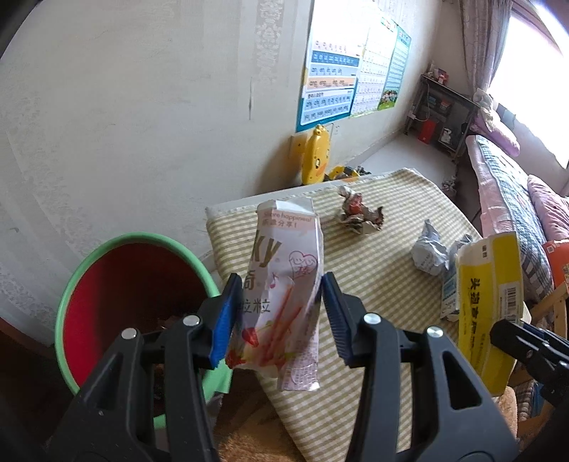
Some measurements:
**Question:** If you measured straight from the surface at [443, 258] to the pink snack wrapper near [283, 284] with a ruler, what would you get?
(A) 27.7 cm
(B) 15.4 cm
(C) 49.9 cm
**Answer:** A

**Question:** How far is the surface at [352, 299] to the red bin near [132, 284]?
(A) 57.0 cm
(B) 34.0 cm
**Answer:** B

**Question:** Which is closer to where the photo was taken from, the pink snack wrapper near [283, 284] or the surface at [146, 280]?
(A) the surface at [146, 280]
(B) the pink snack wrapper near [283, 284]
**Answer:** B

**Question:** Based on this photo, what's the distance between the surface at [115, 202] and the surface at [414, 187]?
(A) 126.4 cm
(B) 34.5 cm
(C) 66.1 cm
**Answer:** C

